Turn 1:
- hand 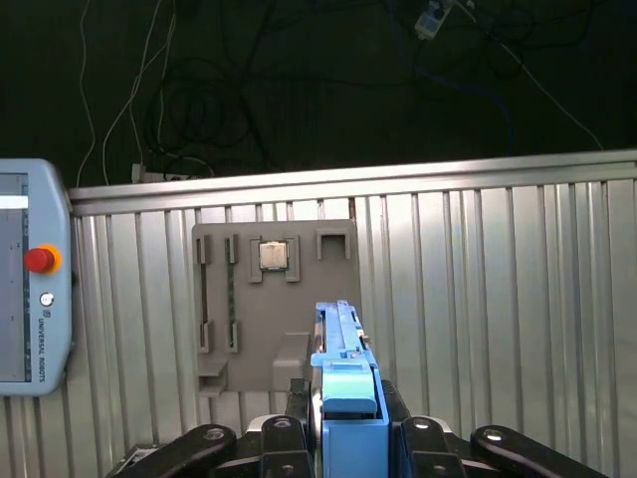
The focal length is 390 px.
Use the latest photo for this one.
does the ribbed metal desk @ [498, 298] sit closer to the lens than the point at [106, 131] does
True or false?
True

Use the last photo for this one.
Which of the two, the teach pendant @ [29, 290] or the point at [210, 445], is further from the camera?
The teach pendant @ [29, 290]

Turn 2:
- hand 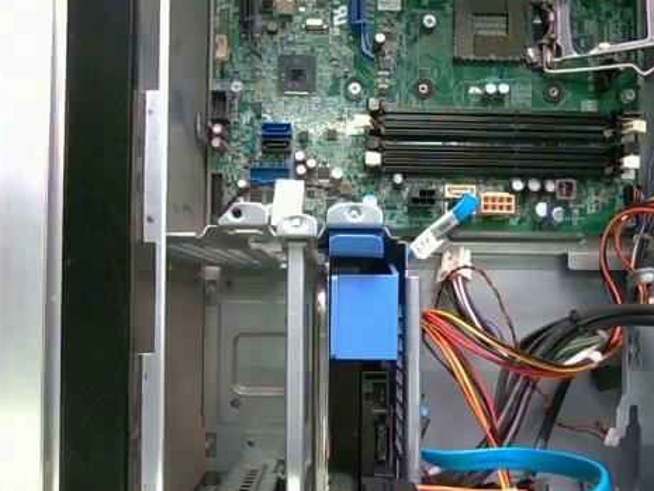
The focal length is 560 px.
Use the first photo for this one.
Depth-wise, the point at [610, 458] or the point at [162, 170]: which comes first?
The point at [610, 458]

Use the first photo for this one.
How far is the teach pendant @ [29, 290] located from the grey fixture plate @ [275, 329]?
0.309 m

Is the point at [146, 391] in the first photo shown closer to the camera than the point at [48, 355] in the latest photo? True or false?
False

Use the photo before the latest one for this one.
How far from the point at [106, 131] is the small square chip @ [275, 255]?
1.187 m

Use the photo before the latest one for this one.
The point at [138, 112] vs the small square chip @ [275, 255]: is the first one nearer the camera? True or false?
False

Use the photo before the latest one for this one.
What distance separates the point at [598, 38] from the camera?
1.304 m

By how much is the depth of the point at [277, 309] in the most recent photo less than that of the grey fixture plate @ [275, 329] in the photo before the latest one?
0.176 m

